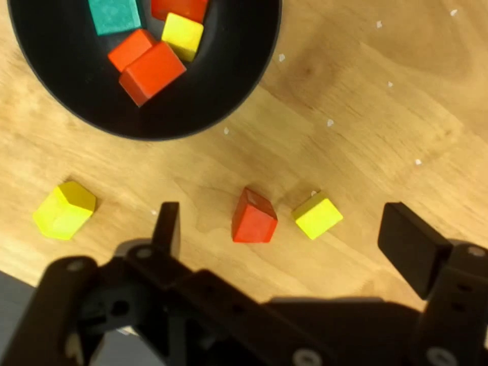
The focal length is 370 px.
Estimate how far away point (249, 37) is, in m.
0.272
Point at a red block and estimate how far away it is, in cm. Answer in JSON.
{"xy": [254, 220], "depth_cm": 32.3}
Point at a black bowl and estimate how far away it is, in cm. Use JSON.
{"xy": [65, 50], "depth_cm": 27.8}
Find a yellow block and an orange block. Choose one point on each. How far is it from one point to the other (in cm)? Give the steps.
Yellow block: pixel (65, 211), depth ≈ 31.7 cm
Orange block: pixel (157, 67), depth ≈ 26.5 cm
Gap across the image ≈ 13.7 cm
Depth gap = 31.7 - 26.5 = 5.2 cm
Straight-line distance = sqrt(gap across the image^2 + depth gap^2) = sqrt(13.7^2 + 5.2^2) = 14.7 cm
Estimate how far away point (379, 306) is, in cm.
9.5
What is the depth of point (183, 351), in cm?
10.0
